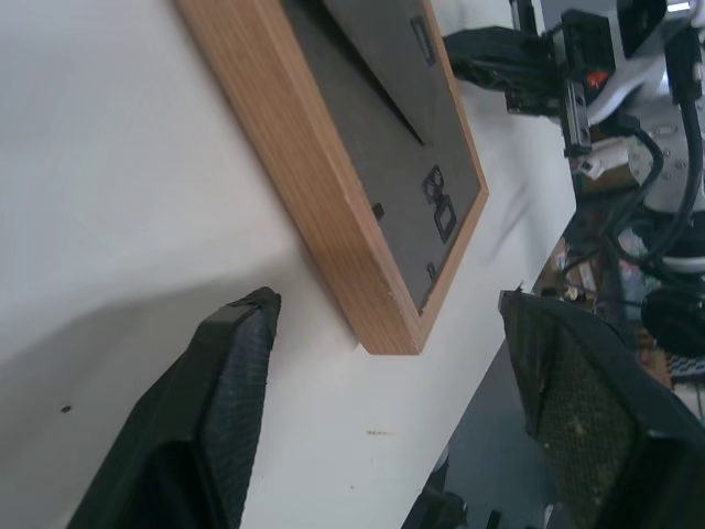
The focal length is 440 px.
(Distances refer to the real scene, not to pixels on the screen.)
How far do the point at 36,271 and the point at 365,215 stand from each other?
75 mm

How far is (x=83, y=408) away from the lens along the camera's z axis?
82mm

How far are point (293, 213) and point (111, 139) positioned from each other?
0.160 feet

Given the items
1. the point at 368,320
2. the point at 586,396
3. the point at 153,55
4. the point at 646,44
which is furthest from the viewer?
the point at 646,44

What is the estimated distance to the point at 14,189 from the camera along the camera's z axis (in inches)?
3.00

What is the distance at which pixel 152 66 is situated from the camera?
10.0cm

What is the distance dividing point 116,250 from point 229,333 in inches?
1.34

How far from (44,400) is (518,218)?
32.9 centimetres

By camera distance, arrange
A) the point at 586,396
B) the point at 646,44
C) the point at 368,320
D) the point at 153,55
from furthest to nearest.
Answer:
the point at 646,44 > the point at 368,320 > the point at 153,55 > the point at 586,396

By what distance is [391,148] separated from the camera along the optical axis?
13.9 cm

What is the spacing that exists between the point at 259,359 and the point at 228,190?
0.049 meters

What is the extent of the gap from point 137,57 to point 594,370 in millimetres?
111

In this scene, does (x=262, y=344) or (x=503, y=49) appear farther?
(x=503, y=49)

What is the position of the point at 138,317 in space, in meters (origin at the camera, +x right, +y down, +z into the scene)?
(-0.045, 0.011, 0.091)

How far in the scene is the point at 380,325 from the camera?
13.8 centimetres

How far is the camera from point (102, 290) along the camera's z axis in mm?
86

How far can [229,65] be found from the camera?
4.09 inches

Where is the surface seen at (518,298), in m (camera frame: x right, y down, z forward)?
(0.036, 0.007, 0.095)

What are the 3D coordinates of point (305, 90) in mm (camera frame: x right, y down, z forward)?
(-11, -42, 104)

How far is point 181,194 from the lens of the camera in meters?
0.103

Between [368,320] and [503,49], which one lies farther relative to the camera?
[503,49]

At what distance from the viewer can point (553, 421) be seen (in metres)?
0.077

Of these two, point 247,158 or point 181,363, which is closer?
point 181,363
